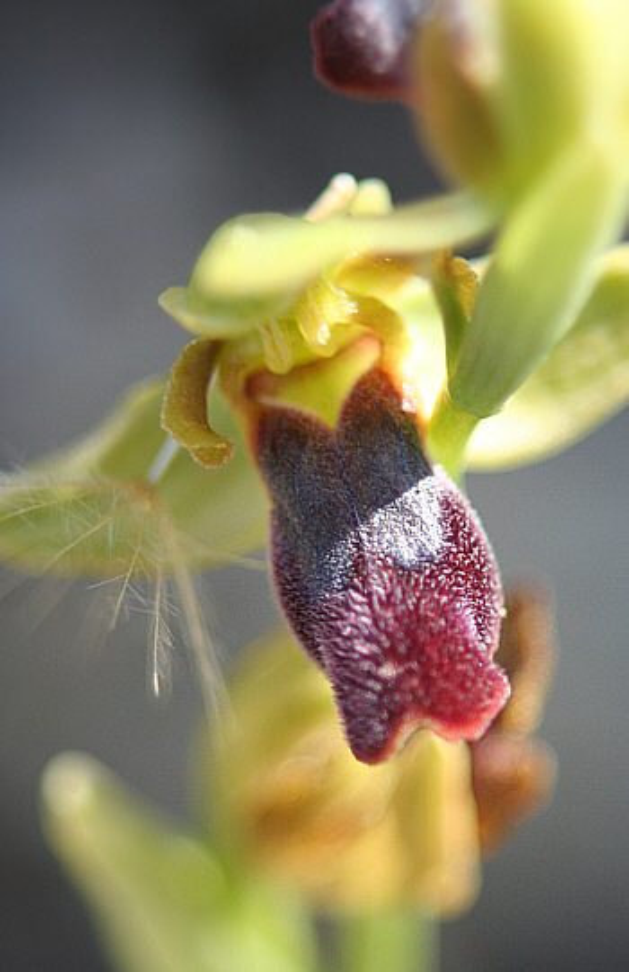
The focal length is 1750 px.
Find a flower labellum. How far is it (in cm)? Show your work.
Position in the image: (381, 570)
Edge pixels: (313, 415), (446, 739)
Apparent size = sqrt((446 - 313)^2 + (739 - 415)^2) = 350 px
True size: about 1.1 cm
Depth = focal length * true size / apparent size = 1750 * 1.1 / 350 = 5.5 cm
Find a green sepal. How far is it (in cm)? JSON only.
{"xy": [304, 256], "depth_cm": 4.6}
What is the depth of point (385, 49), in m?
0.053
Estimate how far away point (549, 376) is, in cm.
7.0
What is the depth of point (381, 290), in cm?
6.1
